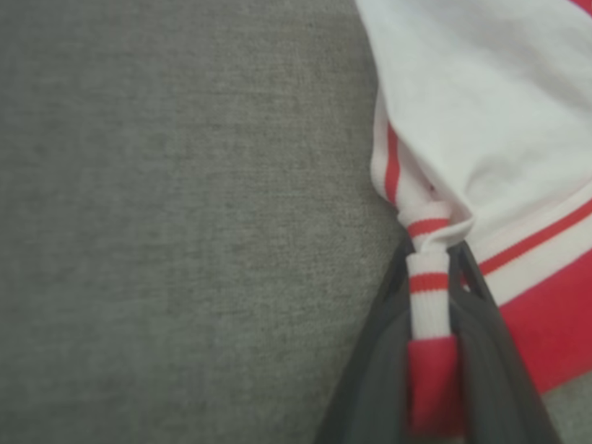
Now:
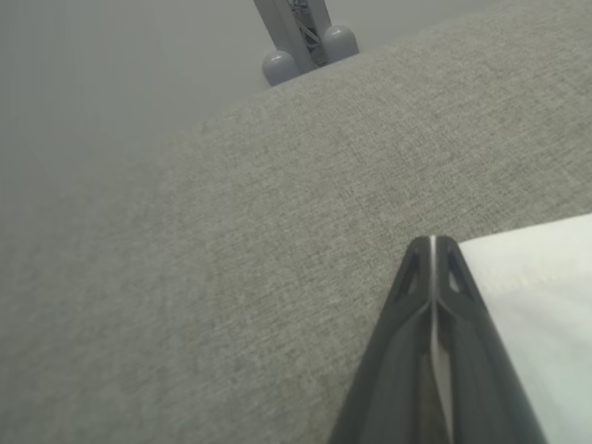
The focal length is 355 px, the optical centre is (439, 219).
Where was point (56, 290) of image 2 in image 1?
out of view
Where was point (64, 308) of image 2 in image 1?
out of view
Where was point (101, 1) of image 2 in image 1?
out of view
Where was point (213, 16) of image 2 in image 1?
out of view
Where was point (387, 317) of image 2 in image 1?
on the gripper
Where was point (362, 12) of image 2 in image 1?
out of view
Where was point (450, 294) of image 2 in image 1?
on the gripper
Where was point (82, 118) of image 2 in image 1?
out of view
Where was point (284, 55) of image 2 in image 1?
out of view
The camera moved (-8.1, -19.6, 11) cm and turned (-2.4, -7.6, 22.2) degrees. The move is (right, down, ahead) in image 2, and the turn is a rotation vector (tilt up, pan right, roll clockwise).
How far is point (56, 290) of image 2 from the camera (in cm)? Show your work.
Same point in image 1: out of view, so can't triangulate
Estimated depth: about 10.3 cm
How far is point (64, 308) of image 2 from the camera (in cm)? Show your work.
Same point in image 1: out of view, so can't triangulate
Estimated depth: about 9.9 cm
